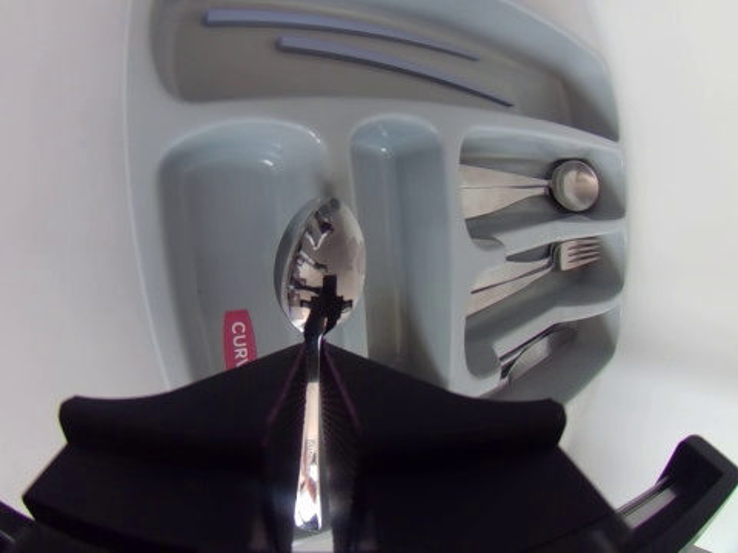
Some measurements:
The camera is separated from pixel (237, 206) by 5.2 inches.
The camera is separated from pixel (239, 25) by 4.7 inches.
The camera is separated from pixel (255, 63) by 5.1 inches.
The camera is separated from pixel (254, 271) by 5.5 inches.
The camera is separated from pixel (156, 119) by 3.4 inches.
